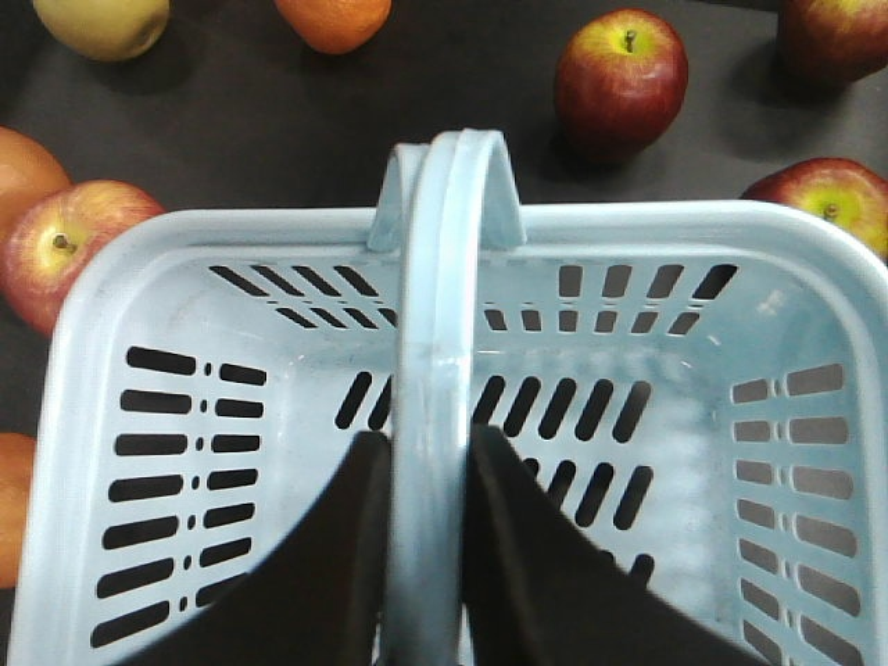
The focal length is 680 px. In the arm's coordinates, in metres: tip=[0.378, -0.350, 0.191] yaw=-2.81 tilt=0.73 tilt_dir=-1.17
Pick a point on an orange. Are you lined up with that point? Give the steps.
Orange: at (335, 27)
Going straight down, the gripper lands at: (432, 472)
Gap right in the image ≈ -0.069 m
Gap up in the image ≈ 0.299 m
Image right, in the arm's axes = (cos(yaw), sin(yaw)) = (cos(-2.81), sin(-2.81)) = (-0.946, -0.326)
Image up, in the arm's axes = (-sin(yaw), cos(yaw)) = (0.326, -0.946)
Move = gap right × image right + gap up × image up = -0.069 × (-0.946, -0.326) + 0.299 × (0.326, -0.946) = (0.163, -0.260) m
New position = tip + move = (0.378, -0.350) + (0.163, -0.260) = (0.541, -0.610) m
Distance to move = √(0.163² + (-0.260)²) = 0.307 m
Lined up (within 0.02 m)? 0.307 ≥ 0.02, so no
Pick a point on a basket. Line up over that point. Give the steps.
Basket: at (676, 360)
Going straight down, the gripper lands at: (432, 472)
Gap right in the image ≈ 0.108 m
Gap up in the image ≈ 0.072 m
Image right, in the arm's axes = (cos(yaw), sin(yaw)) = (cos(-2.81), sin(-2.81)) = (-0.946, -0.326)
Image up, in the arm's axes = (-sin(yaw), cos(yaw)) = (0.326, -0.946)
Move = gap right × image right + gap up × image up = 0.108 × (-0.946, -0.326) + 0.072 × (0.326, -0.946) = (-0.079, -0.103) m
New position = tip + move = (0.378, -0.350) + (-0.079, -0.103) = (0.299, -0.453) m
Distance to move = √((-0.079)² + (-0.103)²) = 0.130 m
Lined up before moving (within 0.02 m)? 0.130 ≥ 0.02, so no
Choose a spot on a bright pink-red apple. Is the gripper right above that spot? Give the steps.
Bright pink-red apple: at (834, 188)
Going straight down, the gripper lands at: (432, 472)
Gap right in the image ≈ 0.183 m
Gap up in the image ≈ 0.148 m
Image right, in the arm's axes = (cos(yaw), sin(yaw)) = (cos(-2.81), sin(-2.81)) = (-0.946, -0.326)
Image up, in the arm's axes = (-sin(yaw), cos(yaw)) = (0.326, -0.946)
Move = gap right × image right + gap up × image up = 0.183 × (-0.946, -0.326) + 0.148 × (0.326, -0.946) = (-0.125, -0.200) m
New position = tip + move = (0.378, -0.350) + (-0.125, -0.200) = (0.253, -0.550) m
Distance to move = √((-0.125)² + (-0.200)²) = 0.236 m
Lined up (within 0.02 m)? 0.236 ≥ 0.02, so no
